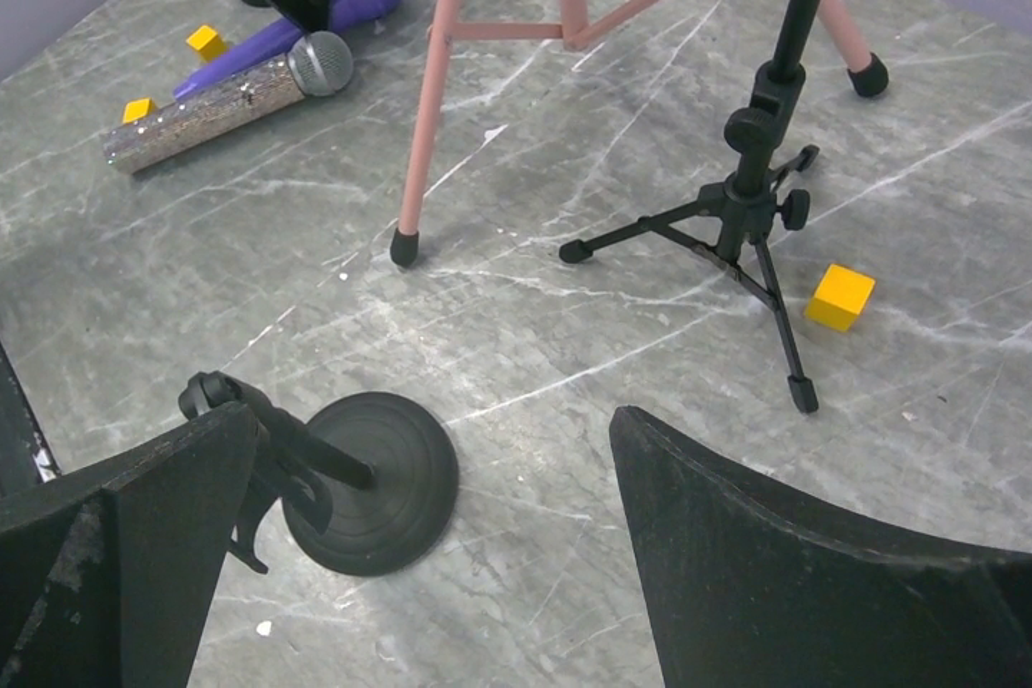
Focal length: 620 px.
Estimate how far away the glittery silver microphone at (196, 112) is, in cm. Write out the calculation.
Physical size ≈ 23.3 cm
Opposite edges: (104, 149), (350, 52)
Size in pixels = √((350 − 104)² + (149 − 52)²) = 264 px
Distance from the camera = focal length × physical size ÷ size in pixels = 620 × 23.3 ÷ 264 = 54.7 cm
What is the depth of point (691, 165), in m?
0.437
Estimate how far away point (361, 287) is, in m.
0.462
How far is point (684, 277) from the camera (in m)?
0.406
